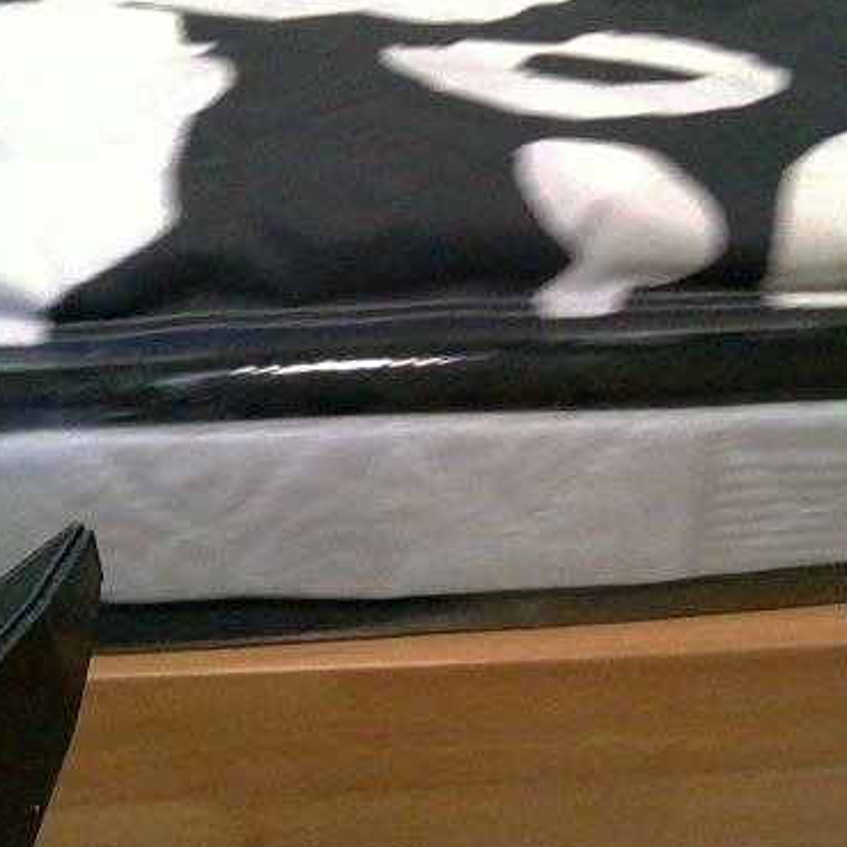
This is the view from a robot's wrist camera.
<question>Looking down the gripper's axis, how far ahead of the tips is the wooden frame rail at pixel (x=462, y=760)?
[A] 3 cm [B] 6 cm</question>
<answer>[B] 6 cm</answer>
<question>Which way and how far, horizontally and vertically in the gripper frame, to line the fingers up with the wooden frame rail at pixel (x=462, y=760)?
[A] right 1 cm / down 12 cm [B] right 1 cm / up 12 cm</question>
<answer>[A] right 1 cm / down 12 cm</answer>
